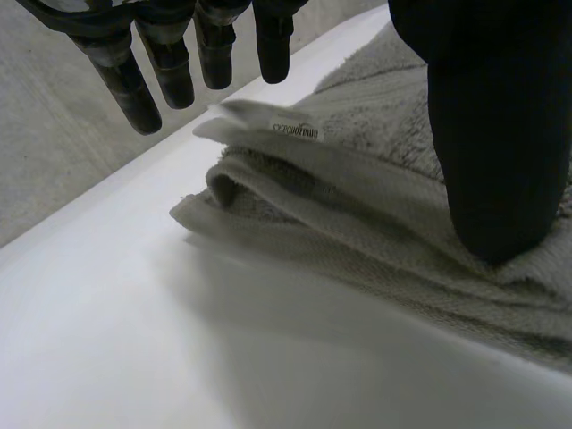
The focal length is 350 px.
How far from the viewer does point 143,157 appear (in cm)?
58.9

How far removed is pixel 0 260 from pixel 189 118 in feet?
1.203

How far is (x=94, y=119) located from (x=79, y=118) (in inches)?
0.84

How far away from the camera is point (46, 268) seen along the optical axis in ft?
1.268

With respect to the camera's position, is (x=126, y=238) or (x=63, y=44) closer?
(x=126, y=238)

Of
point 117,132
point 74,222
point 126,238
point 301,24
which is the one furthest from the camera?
point 301,24

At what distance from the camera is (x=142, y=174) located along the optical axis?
514 millimetres

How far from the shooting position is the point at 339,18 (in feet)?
2.745

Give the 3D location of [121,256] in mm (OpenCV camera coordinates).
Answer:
(-161, 38, 342)

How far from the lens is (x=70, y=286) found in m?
0.333

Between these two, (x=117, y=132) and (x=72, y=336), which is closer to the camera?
(x=72, y=336)

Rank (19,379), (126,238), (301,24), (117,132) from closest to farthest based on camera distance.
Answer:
(19,379)
(126,238)
(117,132)
(301,24)

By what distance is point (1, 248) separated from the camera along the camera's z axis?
1.668 ft

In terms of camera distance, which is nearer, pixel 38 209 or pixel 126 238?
pixel 126 238

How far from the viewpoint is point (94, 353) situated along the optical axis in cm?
24.5

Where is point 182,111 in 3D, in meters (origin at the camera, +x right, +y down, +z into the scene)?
(-0.191, -0.196, 0.643)

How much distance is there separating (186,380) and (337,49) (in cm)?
60.0

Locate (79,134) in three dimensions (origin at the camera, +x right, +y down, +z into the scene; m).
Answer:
(-0.329, -0.132, 0.551)

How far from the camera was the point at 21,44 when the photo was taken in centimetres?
49.3

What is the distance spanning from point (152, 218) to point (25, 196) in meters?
0.284

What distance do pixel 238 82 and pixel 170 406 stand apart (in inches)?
24.96

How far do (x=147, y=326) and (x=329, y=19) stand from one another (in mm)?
814

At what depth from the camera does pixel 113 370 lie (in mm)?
225
